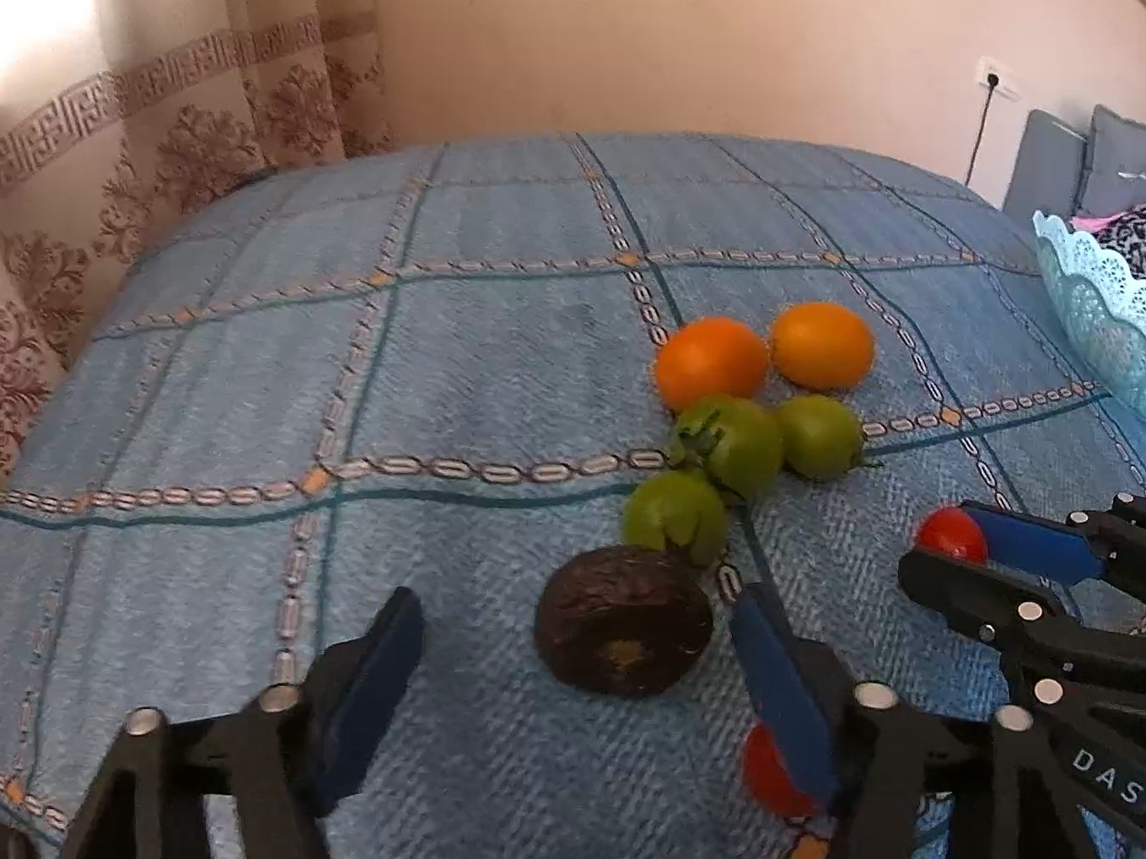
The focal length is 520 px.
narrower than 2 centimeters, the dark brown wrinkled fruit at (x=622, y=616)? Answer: No.
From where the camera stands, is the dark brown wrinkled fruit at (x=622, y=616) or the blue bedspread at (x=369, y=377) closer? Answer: The dark brown wrinkled fruit.
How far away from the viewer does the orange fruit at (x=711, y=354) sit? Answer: Roughly 16.1 centimeters.
